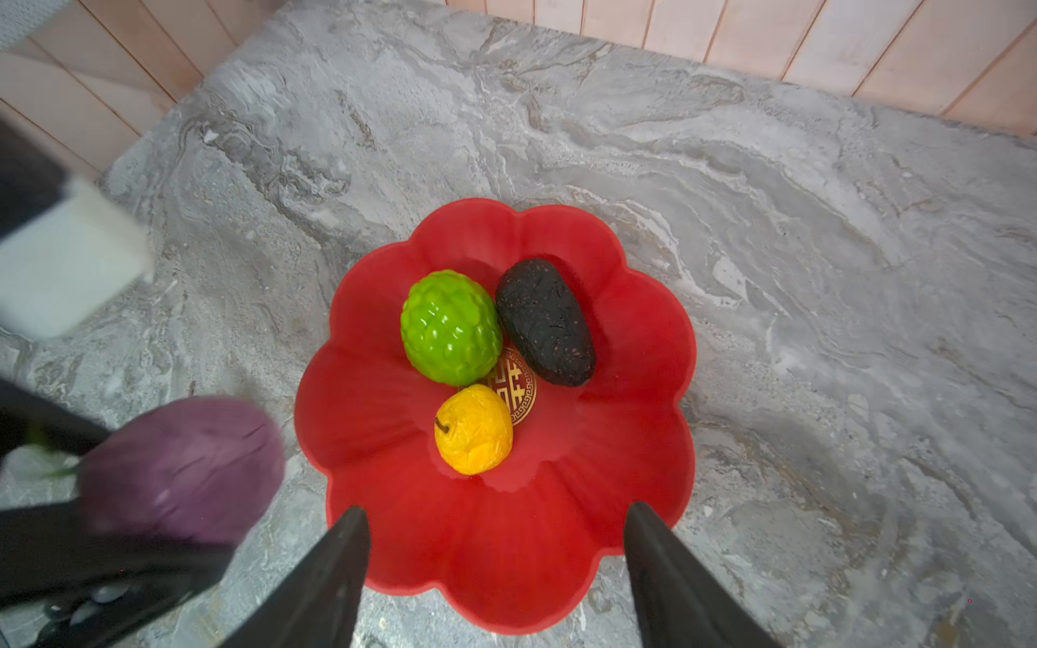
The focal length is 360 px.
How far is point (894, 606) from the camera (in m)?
0.200
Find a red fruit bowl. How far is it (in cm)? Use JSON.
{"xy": [505, 536], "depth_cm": 22.2}
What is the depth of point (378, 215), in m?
0.360
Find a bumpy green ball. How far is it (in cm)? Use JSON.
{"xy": [448, 318], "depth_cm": 22.6}
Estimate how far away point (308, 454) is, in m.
0.226
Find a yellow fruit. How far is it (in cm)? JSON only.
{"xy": [473, 433], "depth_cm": 21.4}
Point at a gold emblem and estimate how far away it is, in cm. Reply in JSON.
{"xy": [513, 381], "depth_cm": 27.4}
